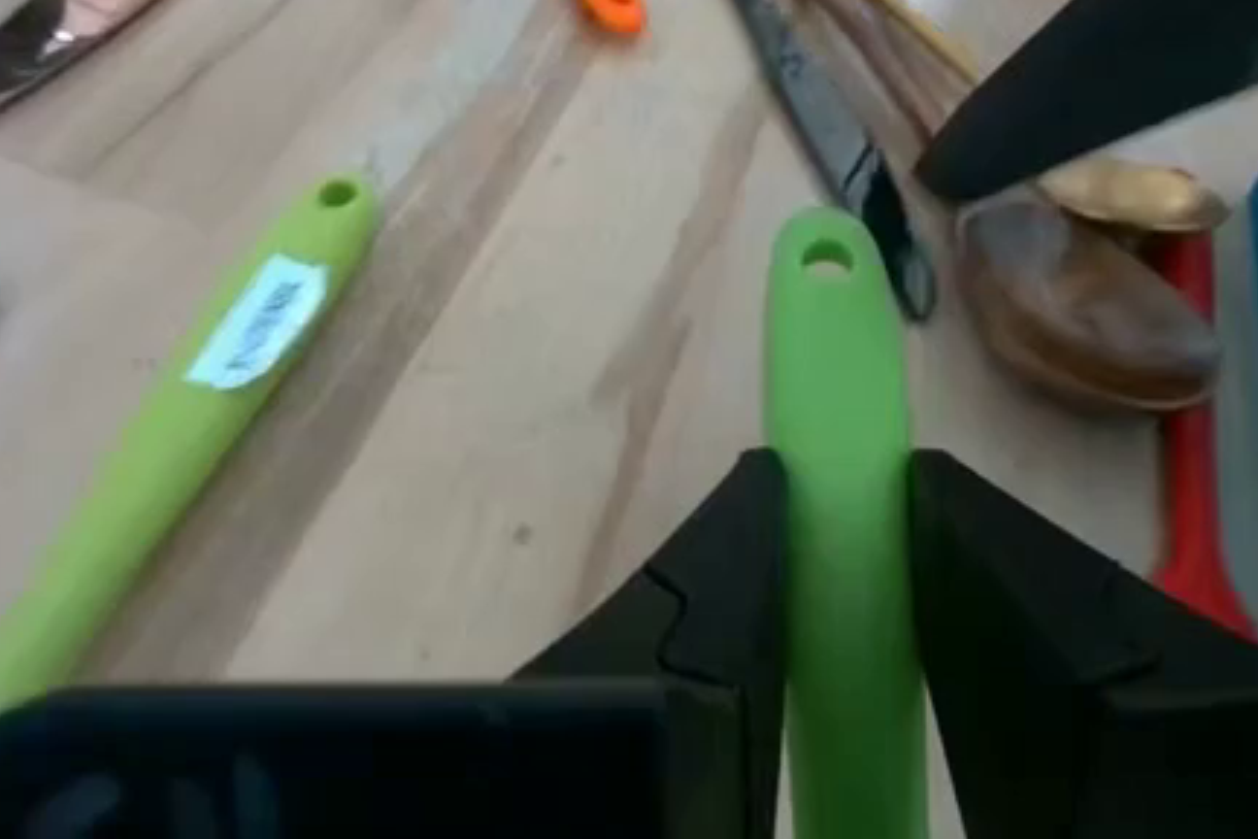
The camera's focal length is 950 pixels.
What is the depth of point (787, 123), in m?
0.255
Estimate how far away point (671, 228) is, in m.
0.218
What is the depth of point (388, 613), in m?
0.148
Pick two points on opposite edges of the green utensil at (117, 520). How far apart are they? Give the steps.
Physical span ≈ 1.2 cm
Endpoints: (85, 499), (155, 546)
Span in pixels = sqrt((155 - 85)^2 + (546 - 499)^2) = 84 px
